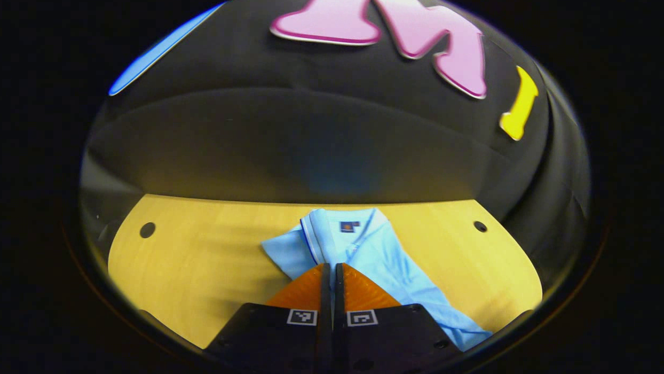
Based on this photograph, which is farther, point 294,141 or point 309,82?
point 294,141

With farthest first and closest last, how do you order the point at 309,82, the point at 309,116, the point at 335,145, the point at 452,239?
the point at 452,239 > the point at 335,145 > the point at 309,116 > the point at 309,82

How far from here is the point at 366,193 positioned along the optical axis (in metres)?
0.33

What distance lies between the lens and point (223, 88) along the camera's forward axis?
0.14m

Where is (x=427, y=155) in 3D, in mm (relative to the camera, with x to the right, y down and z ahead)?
(161, -62, 253)

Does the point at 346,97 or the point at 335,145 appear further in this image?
the point at 335,145

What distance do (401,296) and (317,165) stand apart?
0.25 m

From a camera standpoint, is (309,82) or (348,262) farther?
(348,262)

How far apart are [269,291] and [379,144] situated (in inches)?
11.17

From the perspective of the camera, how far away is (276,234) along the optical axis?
0.912 ft

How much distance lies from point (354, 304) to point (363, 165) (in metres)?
0.22

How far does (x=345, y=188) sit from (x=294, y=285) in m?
0.23

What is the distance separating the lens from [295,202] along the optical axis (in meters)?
0.33

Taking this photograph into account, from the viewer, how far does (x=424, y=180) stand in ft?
1.01

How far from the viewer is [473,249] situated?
0.819 ft

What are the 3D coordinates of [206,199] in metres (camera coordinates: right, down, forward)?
(-0.268, 0.028, 0.294)

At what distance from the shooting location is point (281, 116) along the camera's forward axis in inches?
7.17

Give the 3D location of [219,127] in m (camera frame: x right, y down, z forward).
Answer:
(-0.146, -0.087, 0.174)

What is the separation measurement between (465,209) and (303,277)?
0.48 m

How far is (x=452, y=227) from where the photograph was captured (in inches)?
12.18

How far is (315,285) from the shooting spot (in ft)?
0.32

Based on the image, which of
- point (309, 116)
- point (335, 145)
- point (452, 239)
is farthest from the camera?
point (452, 239)

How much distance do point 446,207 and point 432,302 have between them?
0.30 metres
